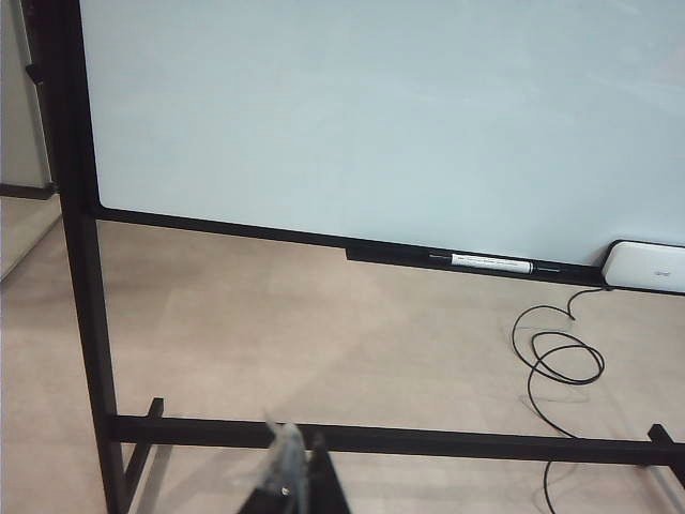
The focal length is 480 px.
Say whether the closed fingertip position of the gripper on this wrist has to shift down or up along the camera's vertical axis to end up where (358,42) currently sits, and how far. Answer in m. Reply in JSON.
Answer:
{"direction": "up", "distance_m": 0.258}

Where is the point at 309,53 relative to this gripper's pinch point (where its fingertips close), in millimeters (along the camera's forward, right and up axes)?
(405, -34, 249)

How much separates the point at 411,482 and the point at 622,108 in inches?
35.74

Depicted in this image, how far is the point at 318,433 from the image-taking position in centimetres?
78.7

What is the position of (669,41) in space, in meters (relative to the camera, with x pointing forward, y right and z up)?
(0.509, 0.333, 0.228)

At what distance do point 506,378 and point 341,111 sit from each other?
3.857 ft

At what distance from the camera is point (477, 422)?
1.307m

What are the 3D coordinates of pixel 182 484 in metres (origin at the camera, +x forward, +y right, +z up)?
(1.037, -0.359, -0.480)

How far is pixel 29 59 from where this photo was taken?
176.9 cm

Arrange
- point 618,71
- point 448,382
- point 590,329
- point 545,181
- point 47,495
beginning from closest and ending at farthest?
point 618,71, point 545,181, point 47,495, point 448,382, point 590,329

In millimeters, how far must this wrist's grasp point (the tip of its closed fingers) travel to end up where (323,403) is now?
1243

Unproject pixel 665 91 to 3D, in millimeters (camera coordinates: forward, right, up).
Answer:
(538, 346, 184)

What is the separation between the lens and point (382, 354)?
1483mm

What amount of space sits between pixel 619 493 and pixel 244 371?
990 millimetres

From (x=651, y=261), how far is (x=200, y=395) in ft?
3.448

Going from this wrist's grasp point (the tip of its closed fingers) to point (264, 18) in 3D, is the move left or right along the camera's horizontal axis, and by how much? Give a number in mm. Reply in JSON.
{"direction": "left", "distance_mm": 76}

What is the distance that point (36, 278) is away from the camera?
156.4 cm

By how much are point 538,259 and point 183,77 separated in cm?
48.3

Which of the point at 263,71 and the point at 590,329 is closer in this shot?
the point at 263,71

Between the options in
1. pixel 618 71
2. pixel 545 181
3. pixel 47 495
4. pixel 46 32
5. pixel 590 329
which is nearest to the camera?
pixel 46 32

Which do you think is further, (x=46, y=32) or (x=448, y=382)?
(x=448, y=382)

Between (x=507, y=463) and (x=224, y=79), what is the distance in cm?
111.0

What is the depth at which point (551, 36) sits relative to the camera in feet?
1.646

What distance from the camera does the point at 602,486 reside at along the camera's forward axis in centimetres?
118.4

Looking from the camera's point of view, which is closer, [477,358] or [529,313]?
[477,358]

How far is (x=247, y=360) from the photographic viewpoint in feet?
4.531

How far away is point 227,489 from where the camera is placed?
104.1 centimetres
